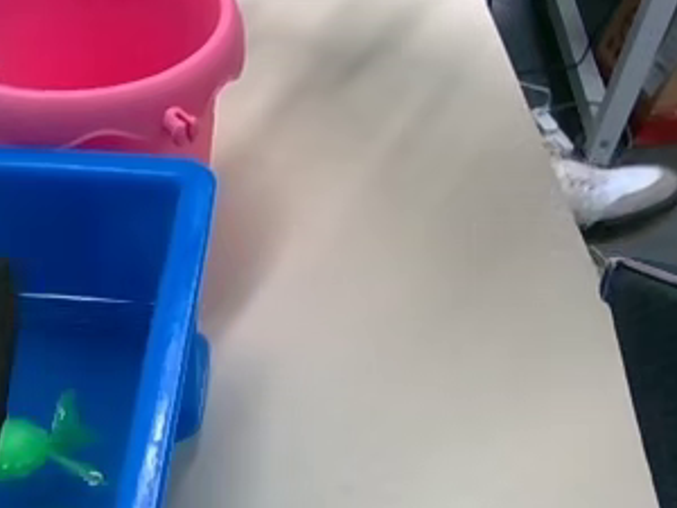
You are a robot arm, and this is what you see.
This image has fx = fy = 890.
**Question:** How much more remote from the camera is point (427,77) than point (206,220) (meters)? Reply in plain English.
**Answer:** The gap is 0.216 m.

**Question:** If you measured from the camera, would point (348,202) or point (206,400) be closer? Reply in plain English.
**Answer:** Point (206,400).

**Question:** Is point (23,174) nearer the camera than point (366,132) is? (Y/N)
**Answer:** Y.

